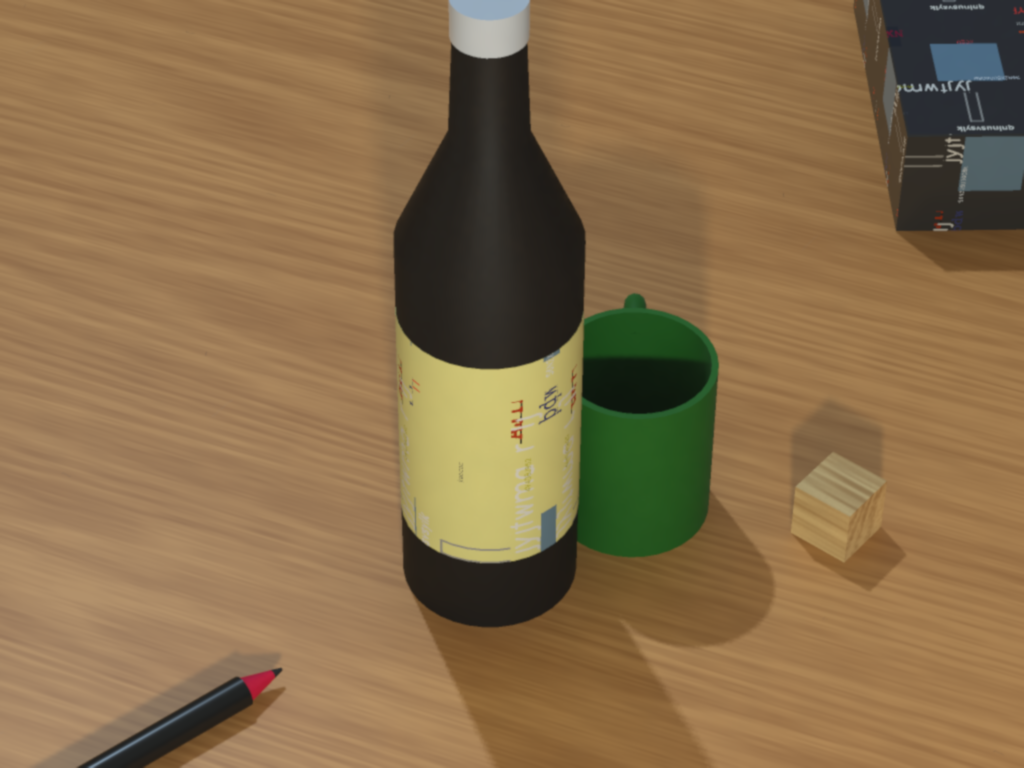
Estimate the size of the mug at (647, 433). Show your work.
True size ≈ 10.8 cm
Opposite edges: (644, 556), (652, 309)
Size in the image = √((652 − 644)² + (556 − 309)²) = 247 px
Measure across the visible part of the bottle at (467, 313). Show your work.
True size ≈ 7.5 cm
Opposite edges: (395, 313), (583, 313)
Size in the image = 583 − 395 = 188 px
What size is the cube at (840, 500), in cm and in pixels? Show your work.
True size ≈ 4.0 cm
Opposite edges: (816, 545), (860, 466)
Size in the image = √((860 − 816)² + (545 − 466)²) = 90 px
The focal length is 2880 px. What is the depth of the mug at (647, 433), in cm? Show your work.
Depth = focal length × true size ÷ size in the image = 2880 × 10.8 ÷ 247 = 125.9 cm
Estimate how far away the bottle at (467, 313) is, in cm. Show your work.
Depth = focal length × true size ÷ size in the image = 2880 × 7.5 ÷ 188 = 114.9 cm
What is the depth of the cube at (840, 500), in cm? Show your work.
Depth = focal length × true size ÷ size in the image = 2880 × 4.0 ÷ 90 = 128.0 cm
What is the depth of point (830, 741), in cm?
118.9
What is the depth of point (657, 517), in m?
1.25
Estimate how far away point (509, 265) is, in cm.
110.4
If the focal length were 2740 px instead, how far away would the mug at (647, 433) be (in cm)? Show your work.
Depth = focal length × true size ÷ size in the image = 2740 × 10.8 ÷ 247 = 119.8 cm
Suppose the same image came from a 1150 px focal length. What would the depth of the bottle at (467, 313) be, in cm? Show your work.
Depth = focal length × true size ÷ size in the image = 1150 × 7.5 ÷ 188 = 45.9 cm
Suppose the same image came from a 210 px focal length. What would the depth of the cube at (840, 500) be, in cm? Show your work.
Depth = focal length × true size ÷ size in the image = 210 × 4.0 ÷ 90 = 9.3 cm
